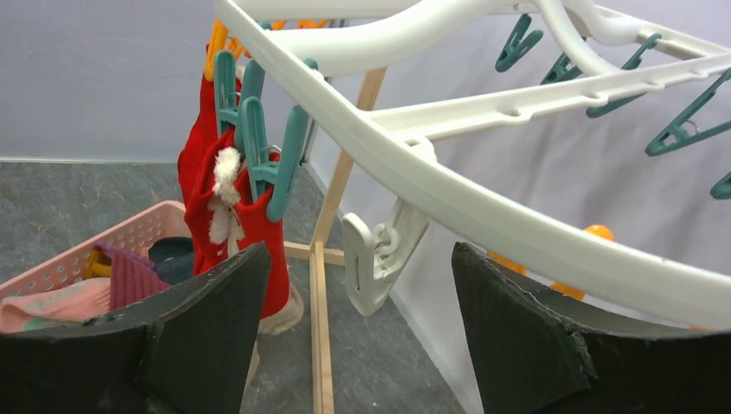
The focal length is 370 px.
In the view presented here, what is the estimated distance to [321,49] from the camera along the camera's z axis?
0.550 feet

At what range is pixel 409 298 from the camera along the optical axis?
25.05 inches

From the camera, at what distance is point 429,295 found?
604 mm

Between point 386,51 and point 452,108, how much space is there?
61mm

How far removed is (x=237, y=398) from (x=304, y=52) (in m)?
0.137

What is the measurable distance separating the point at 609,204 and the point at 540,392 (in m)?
0.395

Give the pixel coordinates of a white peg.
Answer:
(375,259)

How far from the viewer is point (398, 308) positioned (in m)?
0.628

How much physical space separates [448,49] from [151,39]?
0.518 m

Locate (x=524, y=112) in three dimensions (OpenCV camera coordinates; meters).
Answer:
(0.067, -0.040, 0.154)

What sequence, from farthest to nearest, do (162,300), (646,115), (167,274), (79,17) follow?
(79,17)
(167,274)
(646,115)
(162,300)

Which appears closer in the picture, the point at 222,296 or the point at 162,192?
the point at 222,296

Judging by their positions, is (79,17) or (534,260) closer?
(534,260)

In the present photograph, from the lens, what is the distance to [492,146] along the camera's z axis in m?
0.516

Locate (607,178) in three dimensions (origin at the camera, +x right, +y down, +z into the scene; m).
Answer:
(0.263, -0.033, 0.399)

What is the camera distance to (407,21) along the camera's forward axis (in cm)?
18.8

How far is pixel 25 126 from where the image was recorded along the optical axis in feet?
2.131

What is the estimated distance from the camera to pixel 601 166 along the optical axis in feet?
1.324
